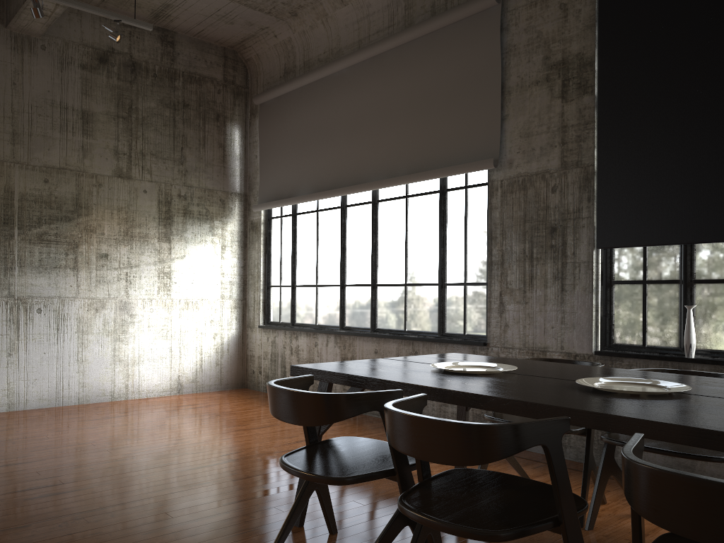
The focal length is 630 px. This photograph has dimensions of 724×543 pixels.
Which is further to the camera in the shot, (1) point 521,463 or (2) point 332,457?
(1) point 521,463

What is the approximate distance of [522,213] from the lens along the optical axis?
19.8 ft

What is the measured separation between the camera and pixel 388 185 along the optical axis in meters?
7.25

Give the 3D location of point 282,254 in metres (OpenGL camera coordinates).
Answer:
(-1.18, 0.56, -9.30)

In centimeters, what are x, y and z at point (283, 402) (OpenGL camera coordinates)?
(-39, -55, -310)

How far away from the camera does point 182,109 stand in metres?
9.14

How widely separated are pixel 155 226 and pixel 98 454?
4043 millimetres

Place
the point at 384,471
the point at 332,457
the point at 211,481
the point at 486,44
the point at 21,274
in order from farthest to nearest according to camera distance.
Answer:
the point at 21,274 > the point at 486,44 > the point at 211,481 > the point at 332,457 > the point at 384,471

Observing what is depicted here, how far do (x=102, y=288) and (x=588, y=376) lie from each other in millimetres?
6783

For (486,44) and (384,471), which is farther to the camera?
(486,44)

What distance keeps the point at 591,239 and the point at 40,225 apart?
257 inches

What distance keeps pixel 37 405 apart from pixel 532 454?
6020mm

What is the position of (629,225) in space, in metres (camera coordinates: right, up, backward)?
(2.25, 0.55, -5.27)

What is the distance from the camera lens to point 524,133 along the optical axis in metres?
6.04

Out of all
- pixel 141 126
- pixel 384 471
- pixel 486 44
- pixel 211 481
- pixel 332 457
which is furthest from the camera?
pixel 141 126

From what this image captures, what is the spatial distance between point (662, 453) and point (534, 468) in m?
1.95

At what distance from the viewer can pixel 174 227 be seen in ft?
29.7

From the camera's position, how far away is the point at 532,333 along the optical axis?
594 centimetres

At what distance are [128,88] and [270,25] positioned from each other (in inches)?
85.0

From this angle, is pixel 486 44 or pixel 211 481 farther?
pixel 486 44

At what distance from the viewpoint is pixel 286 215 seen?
30.2 feet

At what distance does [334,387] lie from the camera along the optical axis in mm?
8164

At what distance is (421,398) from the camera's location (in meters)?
2.92
